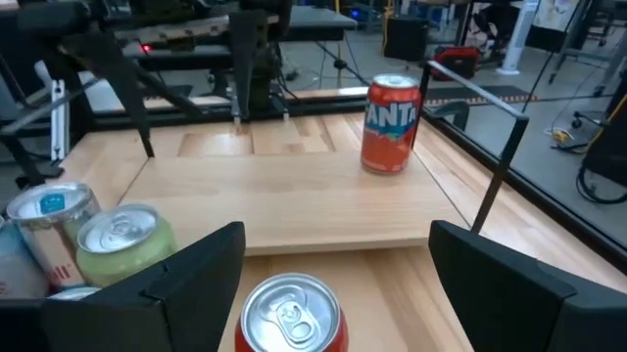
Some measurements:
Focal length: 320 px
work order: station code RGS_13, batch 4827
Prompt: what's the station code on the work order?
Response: RGS_13

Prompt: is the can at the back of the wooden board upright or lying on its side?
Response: upright

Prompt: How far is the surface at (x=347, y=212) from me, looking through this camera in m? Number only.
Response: 0.368

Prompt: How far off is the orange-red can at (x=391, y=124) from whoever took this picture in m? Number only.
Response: 0.389

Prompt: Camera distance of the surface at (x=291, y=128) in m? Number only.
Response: 0.668

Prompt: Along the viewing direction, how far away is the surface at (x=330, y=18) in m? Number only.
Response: 1.109

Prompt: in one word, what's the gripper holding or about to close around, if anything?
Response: nothing

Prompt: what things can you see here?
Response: drink cans, a wooden board, a wooden table, black gripper fingers, robot equipment

